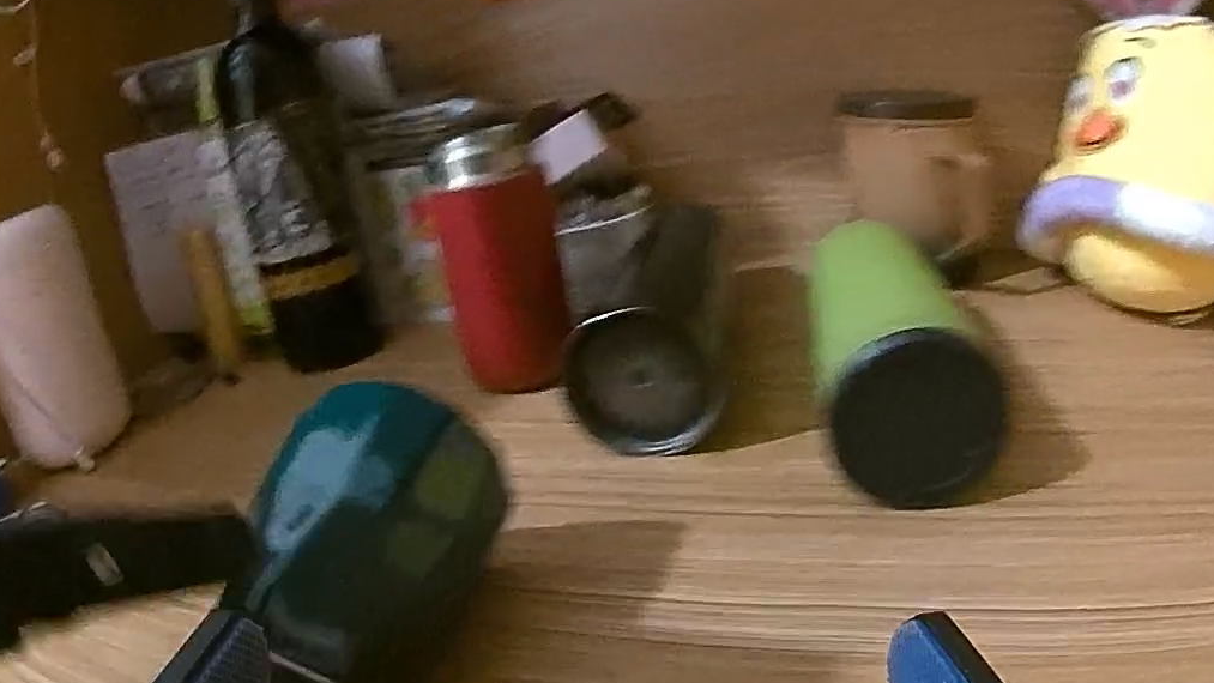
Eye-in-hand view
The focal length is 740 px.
Which side of the red flask, left or right from the camera's view, is nearer to the brown mug for a hand to reach in? Answer: Right.
Sweeping the yellow plush chick farther from the green tumbler: fingers go on which side of the yellow plush chick, right or left, in the camera view? Answer: Left.
To bring the yellow plush chick into the middle of the view after focusing on the green tumbler, should I tell the operator to pan right or left? Answer: Right.
From this camera angle, which side of the red flask should you search to find the brown mug: left or right? Answer: Right.
